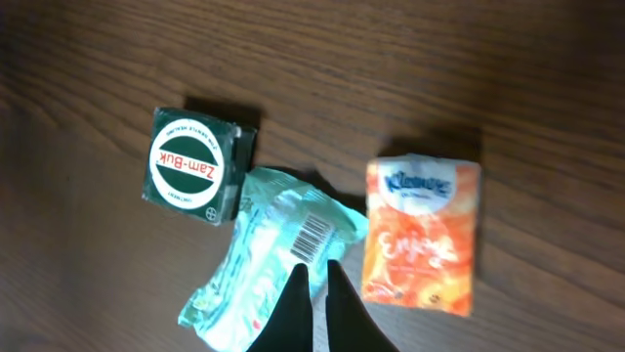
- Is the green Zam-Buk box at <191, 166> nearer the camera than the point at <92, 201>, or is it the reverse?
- The green Zam-Buk box at <191, 166>
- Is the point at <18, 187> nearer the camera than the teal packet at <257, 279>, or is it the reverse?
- The teal packet at <257, 279>
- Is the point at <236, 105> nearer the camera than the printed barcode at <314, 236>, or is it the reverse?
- The printed barcode at <314, 236>
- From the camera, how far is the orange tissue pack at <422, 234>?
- 14.9 centimeters
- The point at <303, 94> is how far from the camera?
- 19.6 centimeters
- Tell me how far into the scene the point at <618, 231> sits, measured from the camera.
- 15.0 centimeters
